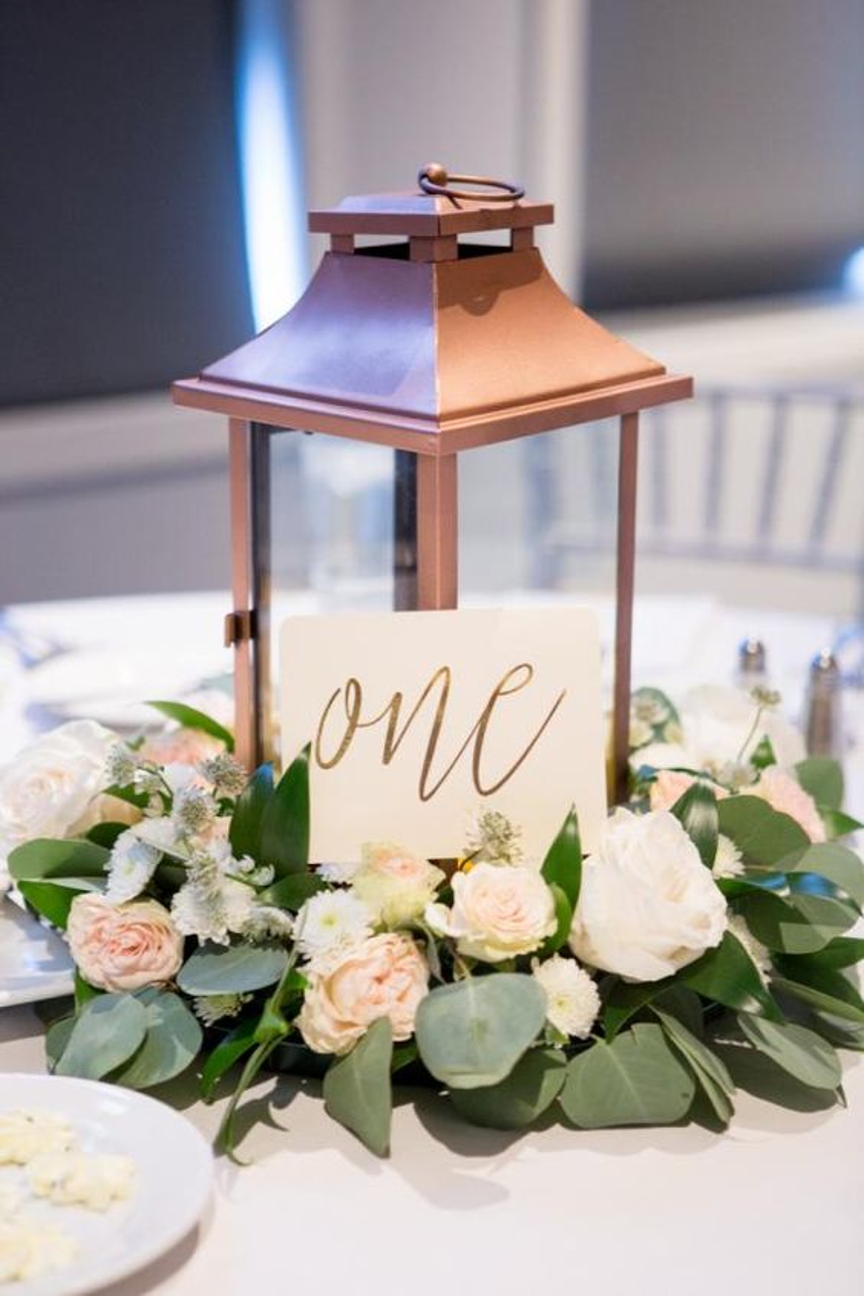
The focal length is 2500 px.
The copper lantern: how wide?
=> approx. 17.9 cm
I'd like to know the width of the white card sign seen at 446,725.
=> approx. 13.7 cm
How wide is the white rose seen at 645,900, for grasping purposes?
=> approx. 6.9 cm
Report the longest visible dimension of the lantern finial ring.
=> approx. 4.9 cm
